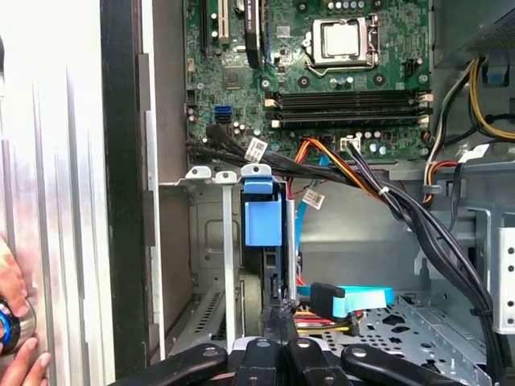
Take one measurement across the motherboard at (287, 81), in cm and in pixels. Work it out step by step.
Physical size: about 24.4 cm
Endpoints: (186, 81), (429, 81)
Apparent size = 429 - 186 = 243 px
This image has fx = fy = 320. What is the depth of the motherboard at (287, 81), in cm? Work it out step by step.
Distance from the camera = focal length * physical size / apparent size = 320 * 24.4 / 243 = 32.1 cm
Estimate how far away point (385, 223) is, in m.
0.339
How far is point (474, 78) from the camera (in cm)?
29.4
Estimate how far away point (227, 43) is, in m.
0.322
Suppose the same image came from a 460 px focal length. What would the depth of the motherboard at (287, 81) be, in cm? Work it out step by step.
Distance from the camera = focal length * physical size / apparent size = 460 * 24.4 / 243 = 46.2 cm
